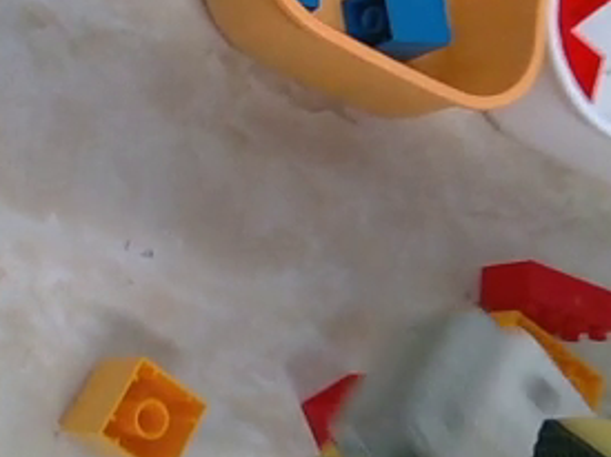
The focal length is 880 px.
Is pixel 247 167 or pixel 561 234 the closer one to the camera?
pixel 247 167

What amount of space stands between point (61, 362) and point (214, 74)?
5.84 inches

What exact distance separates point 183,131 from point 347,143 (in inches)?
3.57

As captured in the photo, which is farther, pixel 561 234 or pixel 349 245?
pixel 561 234

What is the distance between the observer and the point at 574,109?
0.44m

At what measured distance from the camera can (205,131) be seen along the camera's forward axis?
391 mm

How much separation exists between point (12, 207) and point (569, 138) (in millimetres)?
281

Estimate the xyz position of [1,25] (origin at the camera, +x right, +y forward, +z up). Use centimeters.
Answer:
(-12.5, 34.1, 8.4)

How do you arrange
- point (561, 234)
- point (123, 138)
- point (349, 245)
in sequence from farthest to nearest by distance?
point (561, 234) > point (349, 245) > point (123, 138)

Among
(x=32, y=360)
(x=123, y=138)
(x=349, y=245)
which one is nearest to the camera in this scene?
(x=32, y=360)

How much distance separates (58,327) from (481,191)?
24.3 centimetres

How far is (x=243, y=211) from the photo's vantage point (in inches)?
15.57

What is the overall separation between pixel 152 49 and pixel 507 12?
177mm

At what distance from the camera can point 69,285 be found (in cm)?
34.3

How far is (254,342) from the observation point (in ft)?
1.27

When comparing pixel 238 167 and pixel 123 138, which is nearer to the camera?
pixel 123 138

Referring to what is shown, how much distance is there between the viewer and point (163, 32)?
1.266 ft

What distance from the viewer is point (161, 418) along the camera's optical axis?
31.4 centimetres

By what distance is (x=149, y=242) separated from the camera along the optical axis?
36.6 cm

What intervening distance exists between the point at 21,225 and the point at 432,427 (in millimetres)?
207

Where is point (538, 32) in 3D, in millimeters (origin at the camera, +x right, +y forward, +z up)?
(105, 422, 91)

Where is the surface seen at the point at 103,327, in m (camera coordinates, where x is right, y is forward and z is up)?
(-0.081, 0.348, -0.040)

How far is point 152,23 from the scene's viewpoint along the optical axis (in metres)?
0.38
